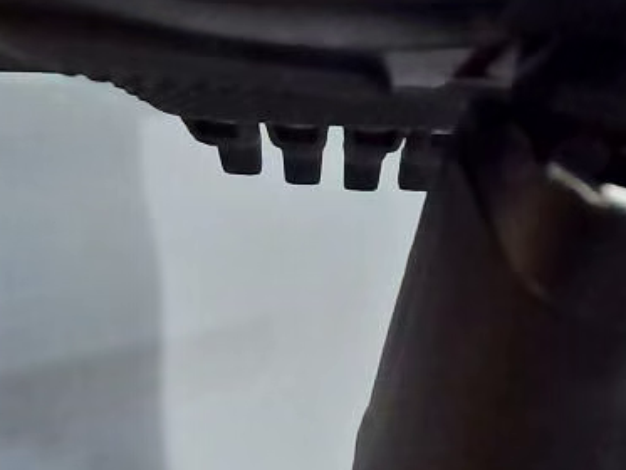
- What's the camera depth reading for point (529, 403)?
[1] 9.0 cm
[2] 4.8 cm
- 2
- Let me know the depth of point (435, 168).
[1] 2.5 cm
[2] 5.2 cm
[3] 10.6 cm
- 3
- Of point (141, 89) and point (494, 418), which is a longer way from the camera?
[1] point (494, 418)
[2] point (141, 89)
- 2
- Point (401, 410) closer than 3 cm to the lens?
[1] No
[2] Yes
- 1
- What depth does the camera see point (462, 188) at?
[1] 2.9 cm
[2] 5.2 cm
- 2
